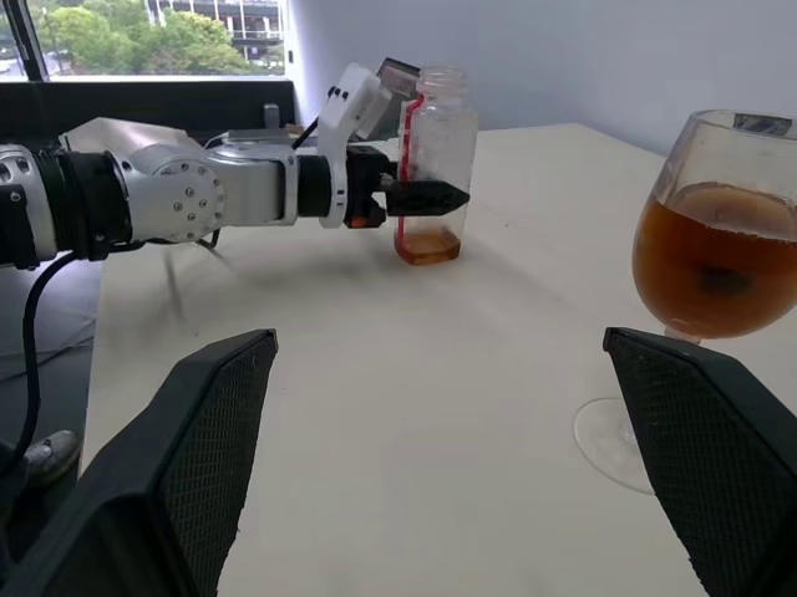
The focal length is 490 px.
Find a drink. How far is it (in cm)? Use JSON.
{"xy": [715, 251], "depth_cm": 19.1}
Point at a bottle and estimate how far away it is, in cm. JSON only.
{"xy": [438, 121], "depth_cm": 37.8}
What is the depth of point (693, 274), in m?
0.20
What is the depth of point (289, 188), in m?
0.36
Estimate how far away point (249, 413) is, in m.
0.09
